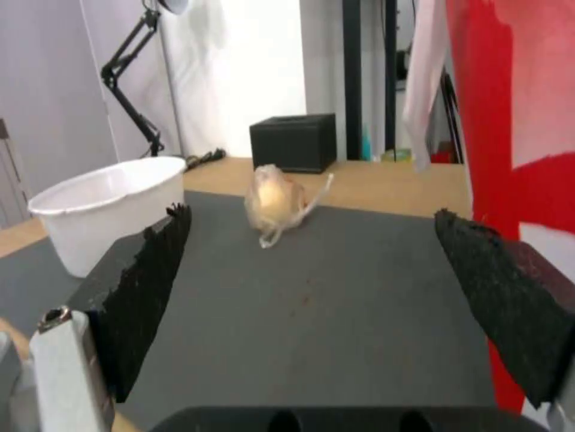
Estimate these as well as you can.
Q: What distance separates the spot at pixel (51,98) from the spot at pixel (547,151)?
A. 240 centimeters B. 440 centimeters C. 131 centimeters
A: C
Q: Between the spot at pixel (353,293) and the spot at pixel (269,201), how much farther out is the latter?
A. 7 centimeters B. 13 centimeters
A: B
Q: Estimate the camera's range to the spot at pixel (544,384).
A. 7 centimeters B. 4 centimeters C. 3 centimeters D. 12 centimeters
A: A
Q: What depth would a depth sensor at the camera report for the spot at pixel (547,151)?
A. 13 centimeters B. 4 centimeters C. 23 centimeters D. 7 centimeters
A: A
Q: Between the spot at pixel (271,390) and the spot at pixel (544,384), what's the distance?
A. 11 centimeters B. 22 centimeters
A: B
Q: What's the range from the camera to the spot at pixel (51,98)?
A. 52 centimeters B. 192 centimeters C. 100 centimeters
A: C
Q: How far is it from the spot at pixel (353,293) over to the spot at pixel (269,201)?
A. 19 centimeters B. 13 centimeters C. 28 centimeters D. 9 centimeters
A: A
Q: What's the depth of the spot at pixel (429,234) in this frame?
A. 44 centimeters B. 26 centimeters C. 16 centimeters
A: A
